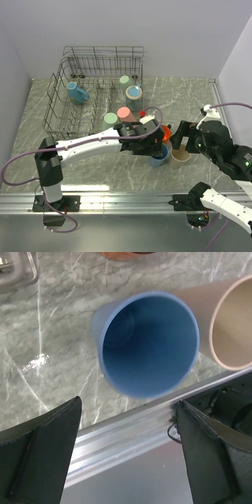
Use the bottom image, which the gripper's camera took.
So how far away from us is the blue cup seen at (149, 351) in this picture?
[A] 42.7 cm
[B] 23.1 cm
B
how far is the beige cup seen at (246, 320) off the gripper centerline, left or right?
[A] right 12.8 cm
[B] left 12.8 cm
A
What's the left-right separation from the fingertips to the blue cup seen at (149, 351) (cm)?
right 1.8 cm
